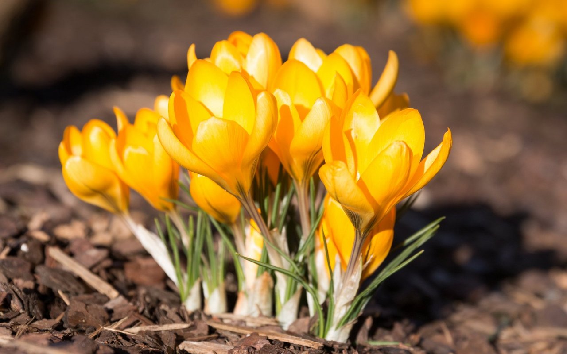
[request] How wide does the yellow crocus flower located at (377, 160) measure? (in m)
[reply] 0.034 metres.
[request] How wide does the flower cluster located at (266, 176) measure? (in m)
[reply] 0.115 metres.
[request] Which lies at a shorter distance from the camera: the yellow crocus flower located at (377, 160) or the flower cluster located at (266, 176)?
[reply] The yellow crocus flower.
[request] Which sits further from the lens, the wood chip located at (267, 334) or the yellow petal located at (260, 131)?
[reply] The wood chip.
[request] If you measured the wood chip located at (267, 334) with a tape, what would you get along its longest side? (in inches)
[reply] 1.6 inches.
